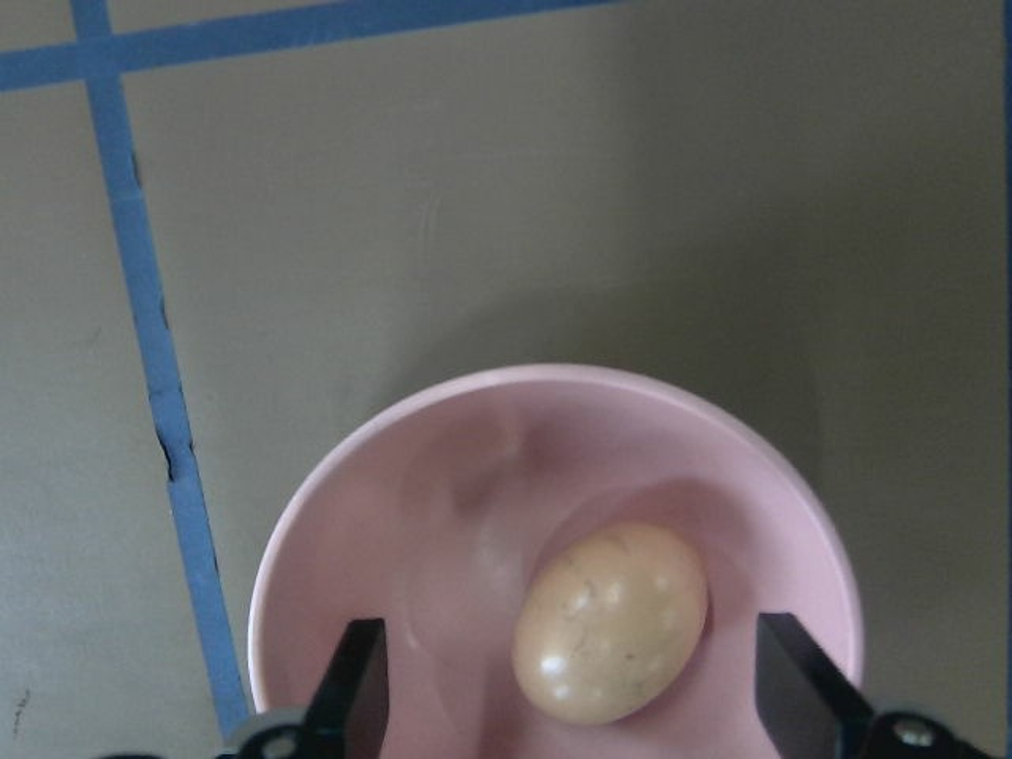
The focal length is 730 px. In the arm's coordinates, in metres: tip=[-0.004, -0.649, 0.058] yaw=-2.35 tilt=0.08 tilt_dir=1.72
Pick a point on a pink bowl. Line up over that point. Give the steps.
Pink bowl: at (427, 522)
Going straight down, the gripper lands at: (564, 597)
Gap right in the image ≈ -0.035 m
Gap up in the image ≈ 0.014 m
Image right, in the arm's axes = (cos(yaw), sin(yaw)) = (cos(-2.35), sin(-2.35)) = (-0.703, -0.711)
Image up, in the arm's axes = (-sin(yaw), cos(yaw)) = (0.711, -0.703)
Move = gap right × image right + gap up × image up = -0.035 × (-0.703, -0.711) + 0.014 × (0.711, -0.703) = (0.035, 0.015) m
Goal = tip + move = (-0.004, -0.649) + (0.035, 0.015) = (0.031, -0.634) m
Distance to move = √(0.035² + 0.015²) = 0.038 m
Already lined up (within 0.02 m)? 0.038 ≥ 0.02, so no
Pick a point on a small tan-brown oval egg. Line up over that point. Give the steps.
Small tan-brown oval egg: at (609, 628)
Going straight down, the gripper lands at: (564, 597)
Gap right in the image ≈ 0.011 m
Gap up in the image ≈ -0.006 m
Image right, in the arm's axes = (cos(yaw), sin(yaw)) = (cos(-2.35), sin(-2.35)) = (-0.703, -0.711)
Image up, in the arm's axes = (-sin(yaw), cos(yaw)) = (0.711, -0.703)
Move = gap right × image right + gap up × image up = 0.011 × (-0.703, -0.711) + (-0.006) × (0.711, -0.703) = (-0.012, -0.004) m
Goal = tip + move = (-0.004, -0.649) + (-0.012, -0.004) = (-0.016, -0.653) m
Distance to move = √((-0.012)² + (-0.004)²) = 0.013 m
Already lined up (within 0.02 m)? 0.013 < 0.02, so yes
